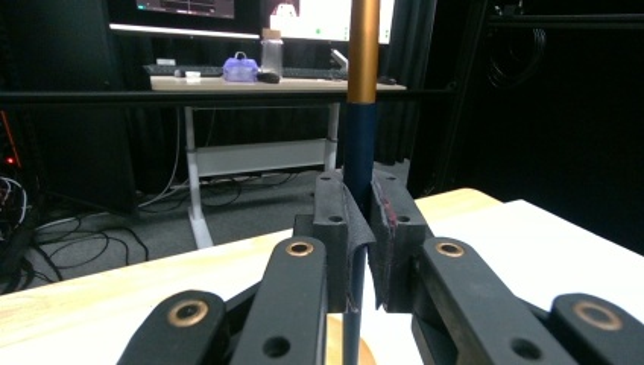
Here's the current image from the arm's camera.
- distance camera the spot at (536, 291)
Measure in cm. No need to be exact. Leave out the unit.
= 37
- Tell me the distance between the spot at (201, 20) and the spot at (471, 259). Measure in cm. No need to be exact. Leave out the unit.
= 151
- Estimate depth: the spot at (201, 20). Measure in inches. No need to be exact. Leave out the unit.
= 52
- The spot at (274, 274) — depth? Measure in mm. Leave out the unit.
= 64
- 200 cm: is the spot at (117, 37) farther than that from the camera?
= no
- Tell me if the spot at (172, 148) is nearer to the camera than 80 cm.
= no
